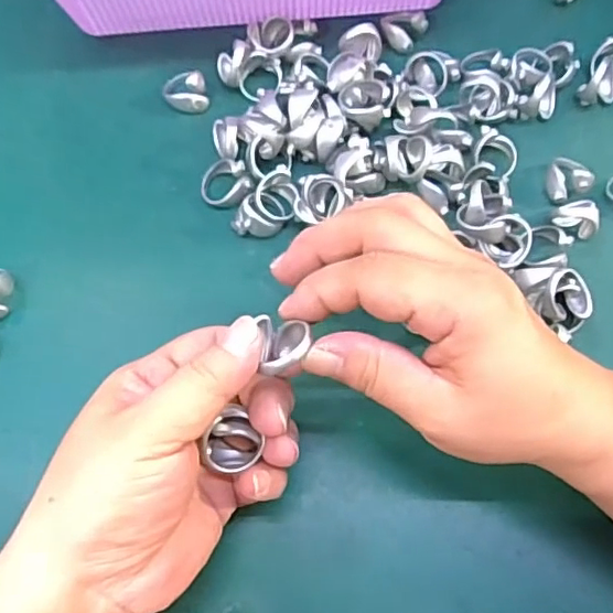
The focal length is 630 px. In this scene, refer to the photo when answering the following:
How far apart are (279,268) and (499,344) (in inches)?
3.52

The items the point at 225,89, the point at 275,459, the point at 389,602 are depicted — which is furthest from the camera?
the point at 225,89

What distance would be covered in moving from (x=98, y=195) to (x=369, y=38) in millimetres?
176

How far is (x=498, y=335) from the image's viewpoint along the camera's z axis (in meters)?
0.203

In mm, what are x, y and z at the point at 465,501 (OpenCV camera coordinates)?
(74, 90, 286)

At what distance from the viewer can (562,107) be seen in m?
0.363

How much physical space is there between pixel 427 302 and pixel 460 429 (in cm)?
4.6

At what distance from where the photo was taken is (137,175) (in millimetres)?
355

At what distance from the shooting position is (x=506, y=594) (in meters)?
0.271

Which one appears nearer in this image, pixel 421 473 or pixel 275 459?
pixel 275 459

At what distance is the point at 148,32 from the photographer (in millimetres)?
380

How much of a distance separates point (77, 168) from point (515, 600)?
1.021 ft

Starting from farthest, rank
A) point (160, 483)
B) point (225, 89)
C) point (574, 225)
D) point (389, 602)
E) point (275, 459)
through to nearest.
point (225, 89) → point (574, 225) → point (389, 602) → point (275, 459) → point (160, 483)

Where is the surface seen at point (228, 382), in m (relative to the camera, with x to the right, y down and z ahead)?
(-0.027, 0.026, 0.219)

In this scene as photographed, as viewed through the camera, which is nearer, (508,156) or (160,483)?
(160,483)

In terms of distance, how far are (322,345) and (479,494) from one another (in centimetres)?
12.2

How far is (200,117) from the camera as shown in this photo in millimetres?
366

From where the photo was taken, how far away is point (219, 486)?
10.11 inches

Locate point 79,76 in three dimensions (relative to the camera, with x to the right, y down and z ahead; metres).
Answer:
(-0.131, -0.133, 0.384)

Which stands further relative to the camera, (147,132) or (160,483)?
(147,132)

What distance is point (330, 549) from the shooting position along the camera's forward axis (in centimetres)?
28.2

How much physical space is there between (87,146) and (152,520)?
23.4 cm

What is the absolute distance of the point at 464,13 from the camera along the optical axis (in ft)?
1.290
